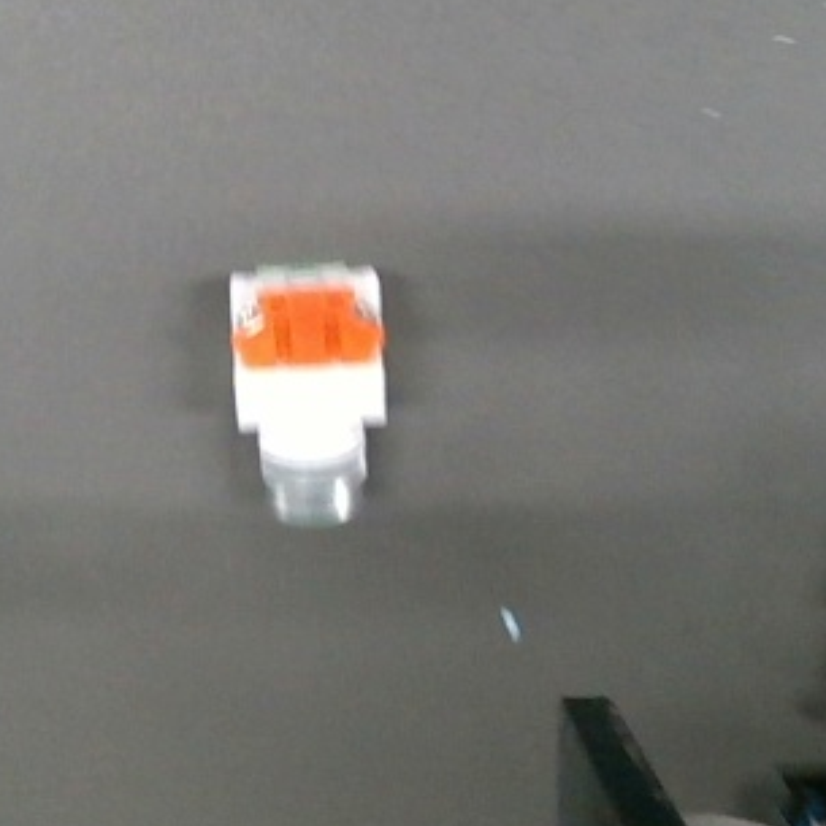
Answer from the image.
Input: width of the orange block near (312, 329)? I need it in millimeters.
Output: In reality, the orange block near (312, 329) is 18 mm wide.
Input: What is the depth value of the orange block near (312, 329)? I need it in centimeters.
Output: From the viewpoint of this photo, the orange block near (312, 329) is 25.1 cm away.
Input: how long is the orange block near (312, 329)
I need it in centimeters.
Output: A ruler laid along the orange block near (312, 329) would read about 3.2 cm.
